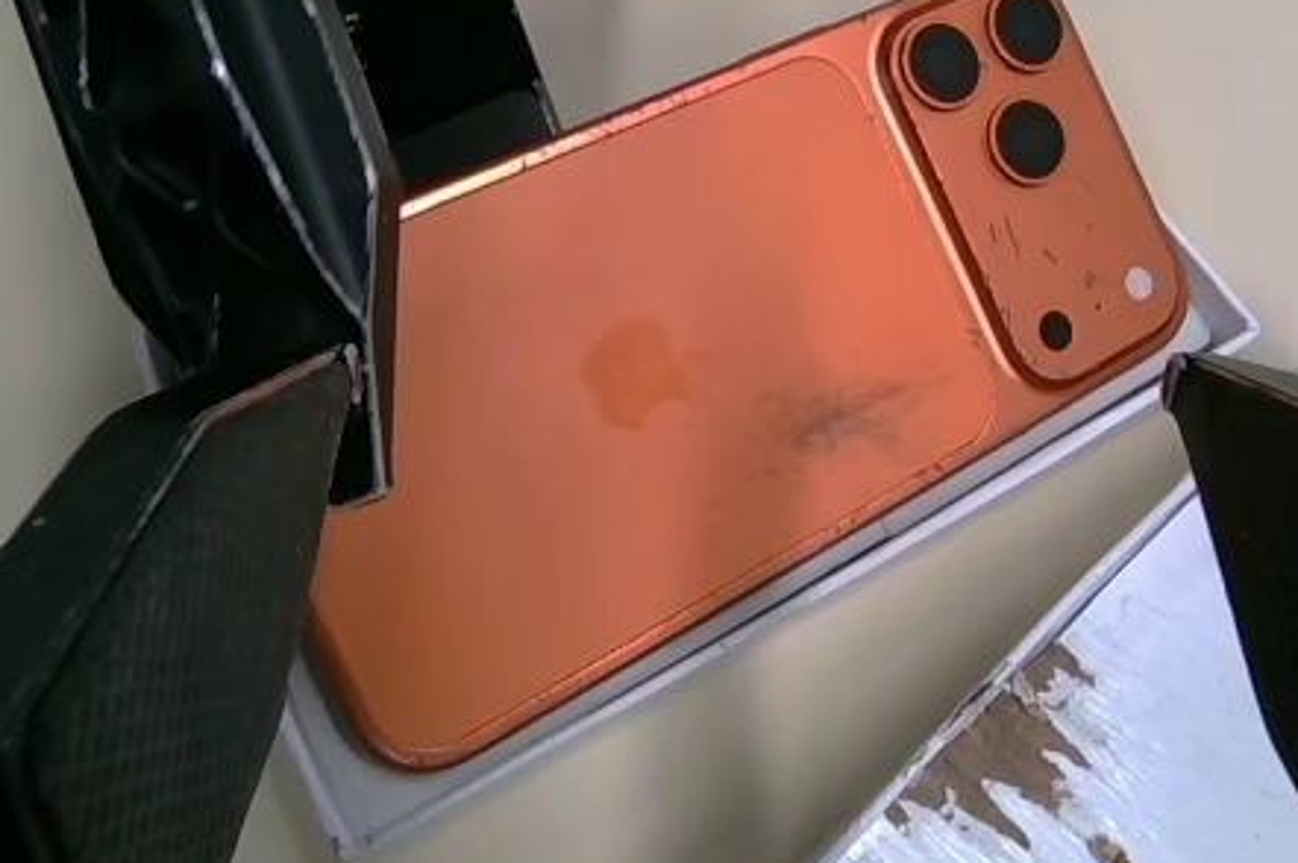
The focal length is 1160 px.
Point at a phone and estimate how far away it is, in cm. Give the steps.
Pixel: (770, 300)
Opposite edges: (578, 129), (811, 561)
Span in pixels = sqrt((811 - 578)^2 + (561 - 129)^2) = 491 px
Physical span: about 8.3 cm
Depth = focal length * physical span / span in pixels = 1160 * 8.3 / 491 = 19.6 cm
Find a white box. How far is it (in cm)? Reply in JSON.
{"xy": [374, 805], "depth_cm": 18.1}
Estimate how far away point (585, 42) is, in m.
0.263
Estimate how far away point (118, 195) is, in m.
0.103
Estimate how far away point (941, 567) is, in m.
0.201
